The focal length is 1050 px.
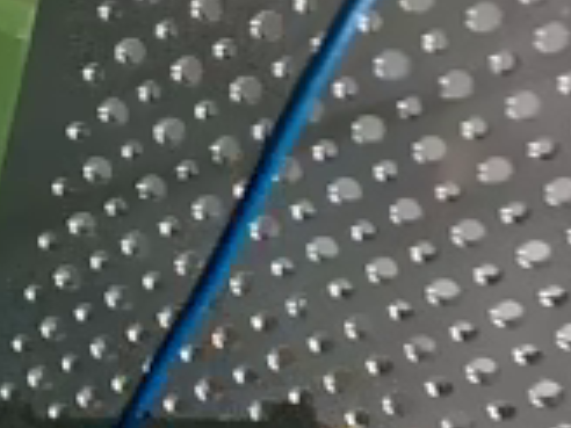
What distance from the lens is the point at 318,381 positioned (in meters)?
0.350

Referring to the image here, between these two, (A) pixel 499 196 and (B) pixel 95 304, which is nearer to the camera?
(A) pixel 499 196

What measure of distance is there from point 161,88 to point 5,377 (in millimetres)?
120

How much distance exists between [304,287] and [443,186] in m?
0.053

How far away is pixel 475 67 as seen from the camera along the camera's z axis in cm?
32.5

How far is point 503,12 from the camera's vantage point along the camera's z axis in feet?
1.054

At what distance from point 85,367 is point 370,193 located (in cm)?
11.7

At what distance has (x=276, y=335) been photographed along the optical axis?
13.76 inches

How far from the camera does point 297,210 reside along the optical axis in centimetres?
34.2

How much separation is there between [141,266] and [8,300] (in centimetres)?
5.2

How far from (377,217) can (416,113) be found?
0.110ft

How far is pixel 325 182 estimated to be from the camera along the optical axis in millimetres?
338

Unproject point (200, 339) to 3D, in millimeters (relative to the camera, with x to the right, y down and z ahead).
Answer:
(-29, 42, 354)

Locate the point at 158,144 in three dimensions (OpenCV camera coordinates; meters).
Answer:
(-0.041, -0.023, 0.344)

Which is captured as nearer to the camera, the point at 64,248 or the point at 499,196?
the point at 499,196

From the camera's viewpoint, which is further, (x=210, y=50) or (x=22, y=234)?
(x=22, y=234)

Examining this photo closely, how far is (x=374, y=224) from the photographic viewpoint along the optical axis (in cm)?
33.9

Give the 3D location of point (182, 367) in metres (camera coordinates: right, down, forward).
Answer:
(-0.035, 0.053, 0.357)

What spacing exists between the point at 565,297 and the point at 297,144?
94mm

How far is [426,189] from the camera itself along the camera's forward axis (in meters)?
0.334

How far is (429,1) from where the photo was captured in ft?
1.062
